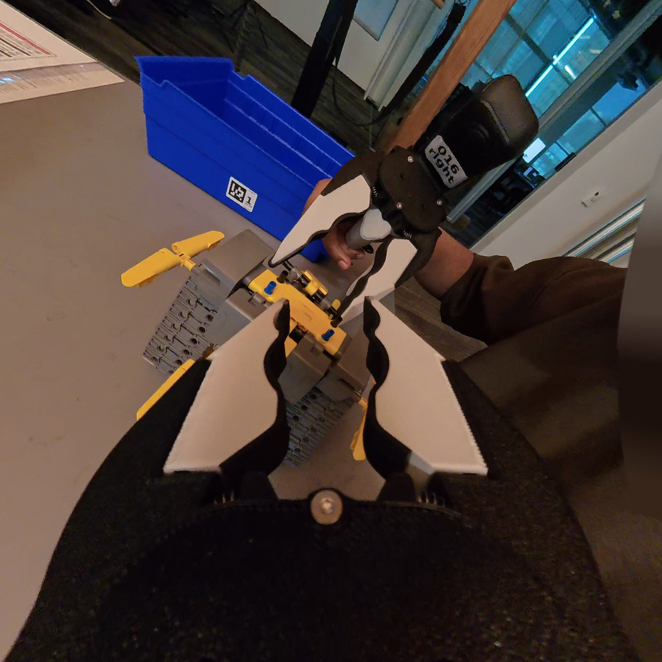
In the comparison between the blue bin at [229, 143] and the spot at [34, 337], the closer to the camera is the spot at [34, 337].
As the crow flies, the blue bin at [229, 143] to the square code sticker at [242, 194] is 6.1 cm.
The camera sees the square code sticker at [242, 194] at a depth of 38.1 cm.
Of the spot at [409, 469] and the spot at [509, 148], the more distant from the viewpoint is the spot at [509, 148].
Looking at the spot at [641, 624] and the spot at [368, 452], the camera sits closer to the spot at [368, 452].
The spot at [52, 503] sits 16.7 cm from the camera.
